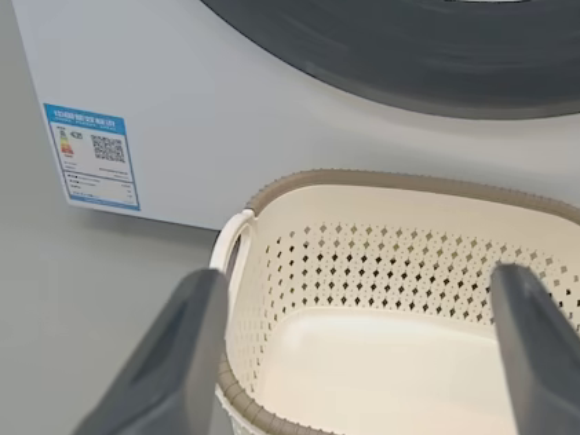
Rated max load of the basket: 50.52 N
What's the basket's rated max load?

50.52 N

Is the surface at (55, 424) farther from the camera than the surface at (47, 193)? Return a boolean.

False

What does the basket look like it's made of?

It seems to be made of molded plastic.

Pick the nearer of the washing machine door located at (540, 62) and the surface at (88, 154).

washing machine door located at (540, 62)

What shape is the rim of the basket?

It's a rectangle with rounded corners.

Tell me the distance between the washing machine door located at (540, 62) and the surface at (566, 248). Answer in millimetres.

145

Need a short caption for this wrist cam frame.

Empty laundry basket by a washing machine

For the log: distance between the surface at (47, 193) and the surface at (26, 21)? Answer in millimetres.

178

